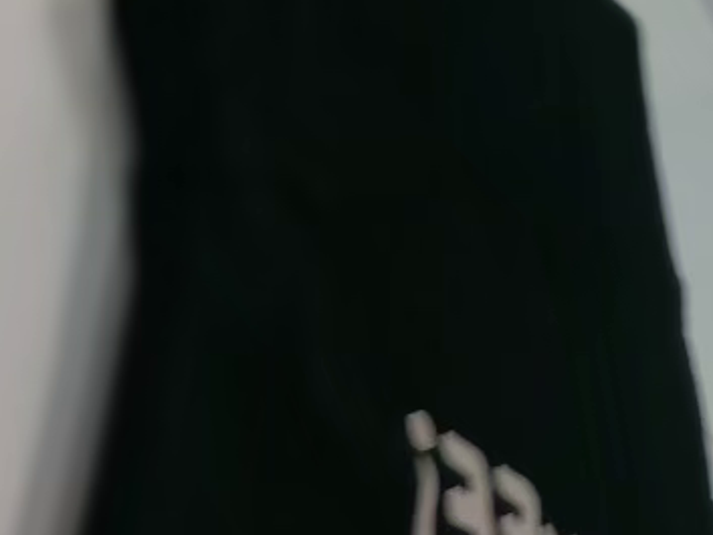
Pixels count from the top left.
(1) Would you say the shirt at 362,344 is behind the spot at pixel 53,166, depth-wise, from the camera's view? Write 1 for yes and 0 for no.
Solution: 1
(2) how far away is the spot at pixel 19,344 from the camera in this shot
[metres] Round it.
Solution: 0.26 metres.
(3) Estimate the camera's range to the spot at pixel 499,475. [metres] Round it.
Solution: 0.45 metres.
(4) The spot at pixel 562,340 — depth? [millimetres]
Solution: 550 millimetres.
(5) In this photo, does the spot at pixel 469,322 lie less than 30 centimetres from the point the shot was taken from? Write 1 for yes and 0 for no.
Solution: 0
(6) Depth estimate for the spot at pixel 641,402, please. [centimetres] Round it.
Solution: 61 centimetres.
